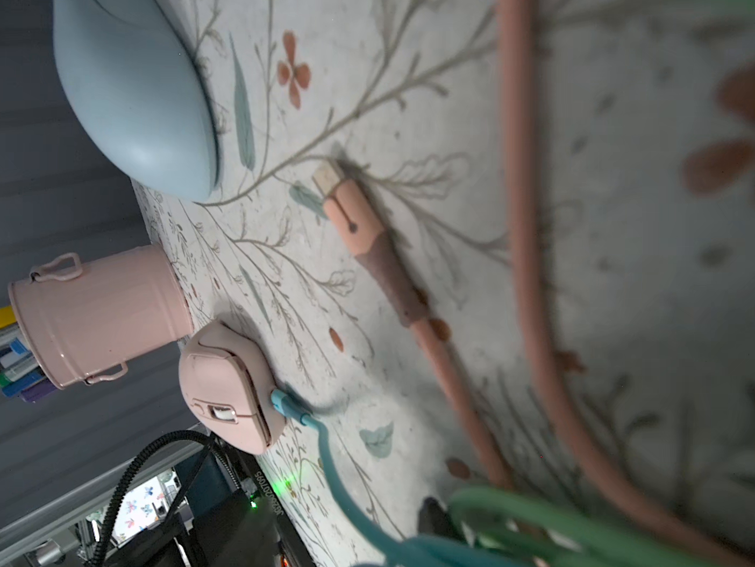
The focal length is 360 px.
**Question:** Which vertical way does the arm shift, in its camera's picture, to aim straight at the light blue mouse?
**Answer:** Up.

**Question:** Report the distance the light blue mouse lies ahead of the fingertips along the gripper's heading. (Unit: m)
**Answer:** Approx. 0.081 m.

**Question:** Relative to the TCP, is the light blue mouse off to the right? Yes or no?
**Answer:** No.

